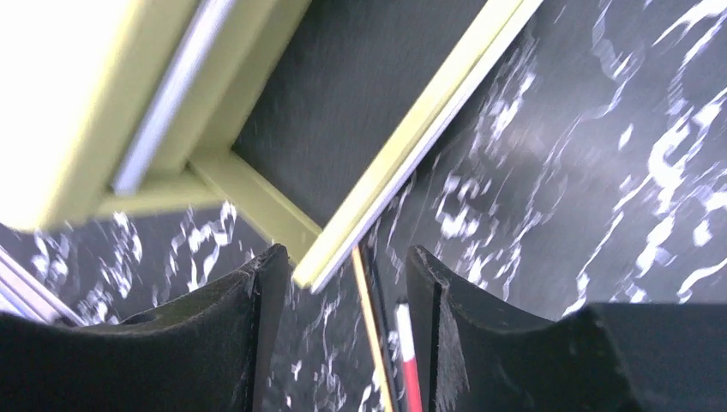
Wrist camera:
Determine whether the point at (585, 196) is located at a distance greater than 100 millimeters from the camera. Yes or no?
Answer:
yes
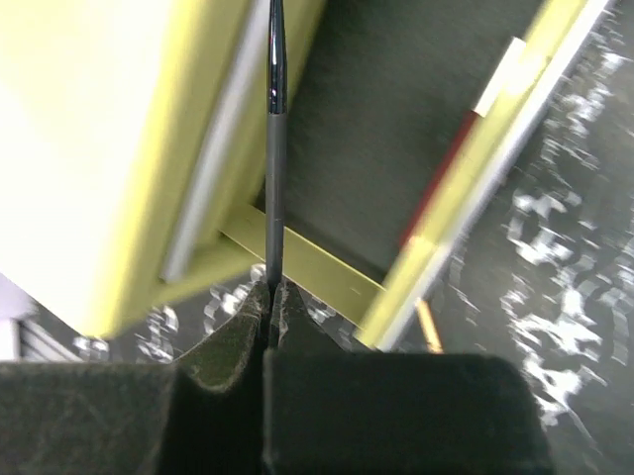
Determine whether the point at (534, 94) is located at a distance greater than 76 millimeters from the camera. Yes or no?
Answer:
yes
